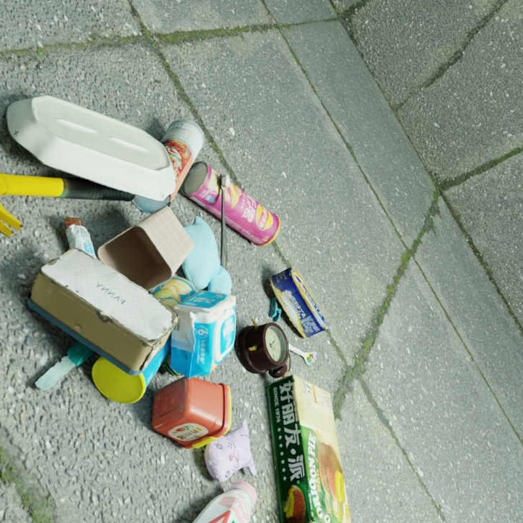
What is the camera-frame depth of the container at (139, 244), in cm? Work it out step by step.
Opposite edges: (100, 260), (174, 213)
Physical size across the line of sight ≈ 12.7 cm
Size in the image = √((174 - 100)² + (260 - 213)²) = 88 px
Focal length ≈ 670 px
Depth = focal length · physical size / size in the image = 670 · 12.7 / 88 = 96.7 cm
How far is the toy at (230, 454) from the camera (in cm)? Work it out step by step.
Opposite edges: (242, 419), (254, 475)
Physical size across the line of sight ≈ 8.1 cm
Size in the image = √((254 - 242)² + (475 - 419)²) = 57 px
Depth = focal length · physical size / size in the image = 670 · 8.1 / 57 = 95.2 cm
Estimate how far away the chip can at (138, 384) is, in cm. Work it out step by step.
Opposite edges: (195, 288), (104, 396)
Physical size across the line of sight ≈ 19.1 cm
Size in the image = √((195 - 104)² + (396 - 288)²) = 141 px
Depth = focal length · physical size / size in the image = 670 · 19.1 / 141 = 90.8 cm
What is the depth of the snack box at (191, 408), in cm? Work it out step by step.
Opposite edges: (151, 413), (231, 412)
Physical size across the line of sight ≈ 10.6 cm
Size in the image = √((231 - 151)² + (413 - 412)²) = 80 px
Depth = focal length · physical size / size in the image = 670 · 10.6 / 80 = 88.8 cm
